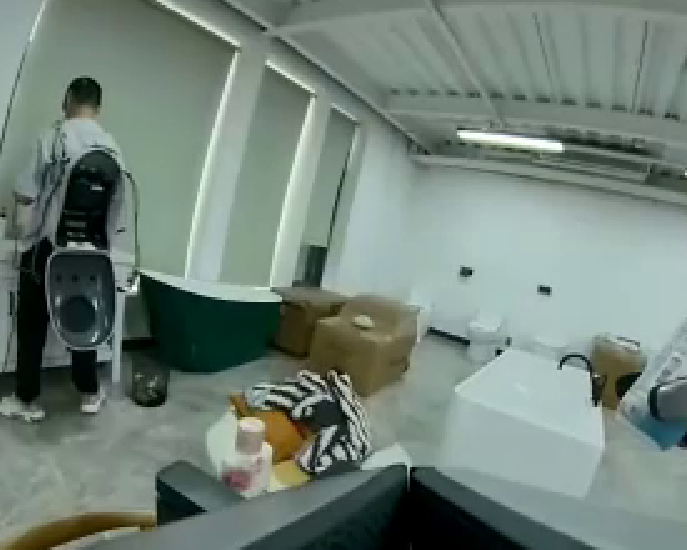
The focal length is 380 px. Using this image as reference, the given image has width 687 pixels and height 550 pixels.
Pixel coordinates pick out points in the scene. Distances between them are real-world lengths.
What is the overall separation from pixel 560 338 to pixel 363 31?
13.305ft

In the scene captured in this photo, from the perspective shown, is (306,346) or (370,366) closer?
(370,366)

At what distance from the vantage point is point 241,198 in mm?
3339

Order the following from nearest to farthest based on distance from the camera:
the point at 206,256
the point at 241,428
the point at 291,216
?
the point at 241,428 → the point at 206,256 → the point at 291,216

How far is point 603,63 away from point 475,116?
140.2 cm

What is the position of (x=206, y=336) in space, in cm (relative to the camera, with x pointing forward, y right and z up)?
(251.1, -93.5, -40.8)

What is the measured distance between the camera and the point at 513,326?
4.54 metres

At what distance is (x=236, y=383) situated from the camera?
8.391 ft

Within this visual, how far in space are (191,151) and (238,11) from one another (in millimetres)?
1202

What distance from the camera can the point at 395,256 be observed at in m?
5.36

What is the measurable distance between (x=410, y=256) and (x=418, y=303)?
69.4 centimetres

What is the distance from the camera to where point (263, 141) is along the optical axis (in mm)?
3376

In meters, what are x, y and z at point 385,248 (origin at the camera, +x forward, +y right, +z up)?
(5.112, 0.574, 0.362)

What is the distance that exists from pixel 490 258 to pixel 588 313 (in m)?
1.44

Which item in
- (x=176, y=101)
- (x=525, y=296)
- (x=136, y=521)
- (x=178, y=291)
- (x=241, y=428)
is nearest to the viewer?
(x=241, y=428)

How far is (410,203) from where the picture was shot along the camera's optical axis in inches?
210.94

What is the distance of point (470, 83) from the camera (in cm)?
324.0

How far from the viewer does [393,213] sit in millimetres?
5042

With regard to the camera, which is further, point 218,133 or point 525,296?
point 525,296

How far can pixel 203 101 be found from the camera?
286.2cm

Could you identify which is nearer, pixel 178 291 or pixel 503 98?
pixel 178 291

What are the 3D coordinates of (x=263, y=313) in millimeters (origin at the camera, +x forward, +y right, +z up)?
(2947, -628, -300)

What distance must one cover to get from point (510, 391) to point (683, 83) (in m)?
2.56
